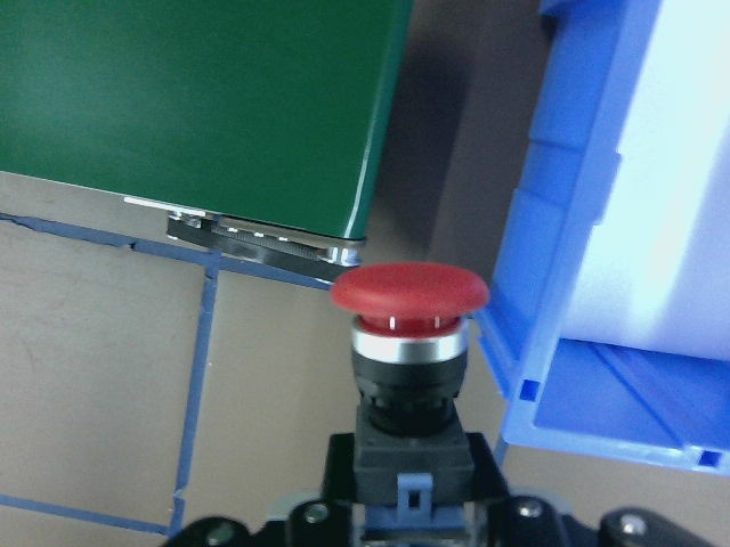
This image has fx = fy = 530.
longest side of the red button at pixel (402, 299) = 4 cm
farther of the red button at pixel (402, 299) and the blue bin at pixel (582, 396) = the blue bin
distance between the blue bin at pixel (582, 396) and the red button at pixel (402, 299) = 20 cm
